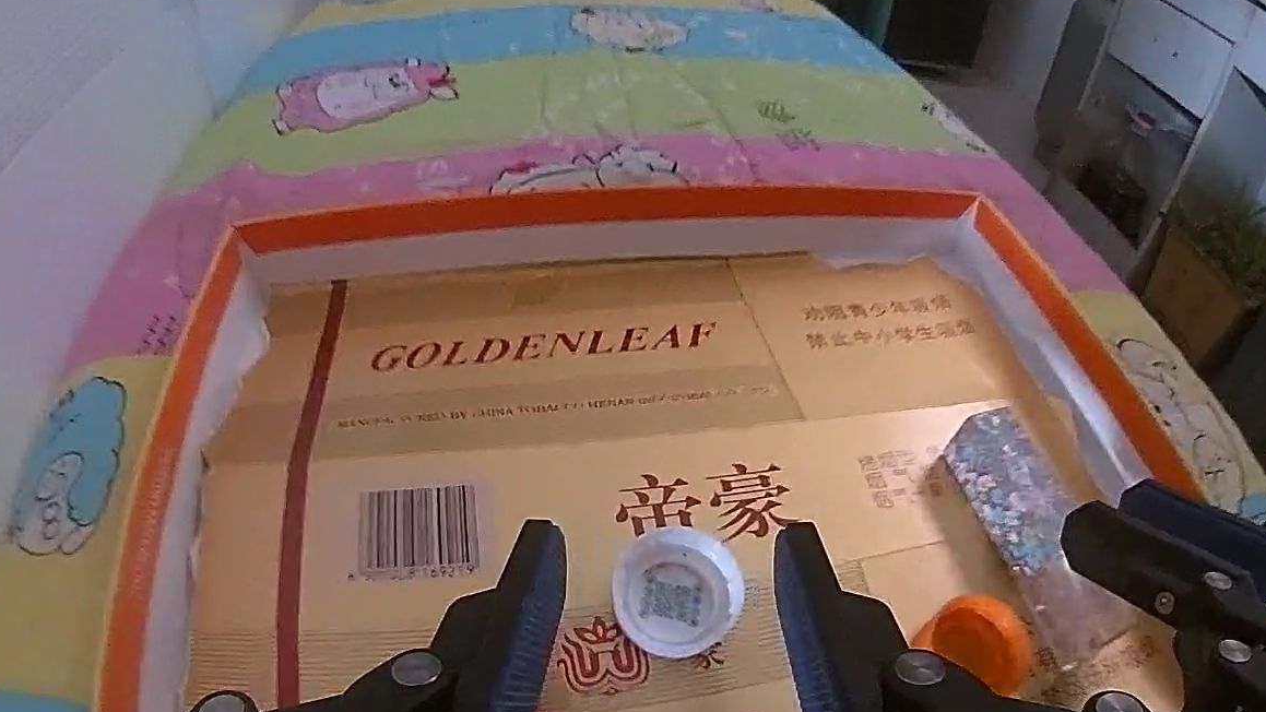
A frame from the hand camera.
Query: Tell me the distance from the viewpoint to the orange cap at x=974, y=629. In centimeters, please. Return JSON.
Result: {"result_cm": 15.6}
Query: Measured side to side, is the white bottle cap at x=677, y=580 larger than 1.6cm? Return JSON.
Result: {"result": true}
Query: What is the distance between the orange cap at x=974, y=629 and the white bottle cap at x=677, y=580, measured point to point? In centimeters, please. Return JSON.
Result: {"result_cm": 8.1}
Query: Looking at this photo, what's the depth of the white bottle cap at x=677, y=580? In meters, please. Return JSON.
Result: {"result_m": 0.156}
